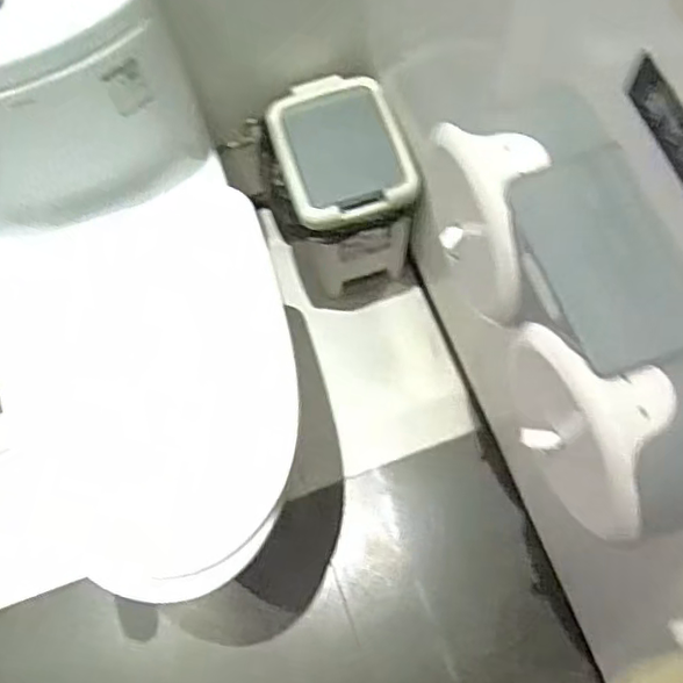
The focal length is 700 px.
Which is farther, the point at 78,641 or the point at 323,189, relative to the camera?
the point at 78,641

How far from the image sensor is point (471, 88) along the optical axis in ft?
3.745

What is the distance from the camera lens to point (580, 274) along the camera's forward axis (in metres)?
0.501

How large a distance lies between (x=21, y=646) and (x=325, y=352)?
0.749 m

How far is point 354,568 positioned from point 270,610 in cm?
17.1

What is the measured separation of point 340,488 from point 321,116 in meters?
0.641

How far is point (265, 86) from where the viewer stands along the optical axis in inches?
47.11

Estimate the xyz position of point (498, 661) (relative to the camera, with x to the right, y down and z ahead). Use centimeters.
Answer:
(25.7, 52.2, 115.3)

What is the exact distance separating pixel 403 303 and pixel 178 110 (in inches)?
23.60

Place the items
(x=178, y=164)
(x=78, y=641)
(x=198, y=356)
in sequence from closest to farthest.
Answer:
(x=178, y=164), (x=198, y=356), (x=78, y=641)

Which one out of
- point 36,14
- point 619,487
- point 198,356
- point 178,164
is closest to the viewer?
point 619,487

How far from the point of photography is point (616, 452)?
47.5cm

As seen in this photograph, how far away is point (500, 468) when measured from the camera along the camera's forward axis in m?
1.235

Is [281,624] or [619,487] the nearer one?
[619,487]

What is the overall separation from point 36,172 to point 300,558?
77.2cm

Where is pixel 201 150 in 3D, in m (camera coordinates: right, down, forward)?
(-0.205, -0.280, 1.029)

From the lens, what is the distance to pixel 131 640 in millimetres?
1241

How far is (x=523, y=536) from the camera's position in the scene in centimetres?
119.9

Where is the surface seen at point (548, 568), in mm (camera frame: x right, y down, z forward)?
(340, 373, 1160)

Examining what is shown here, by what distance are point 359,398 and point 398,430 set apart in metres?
0.094

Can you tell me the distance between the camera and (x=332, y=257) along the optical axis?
1.328m

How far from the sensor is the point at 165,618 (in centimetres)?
125.1
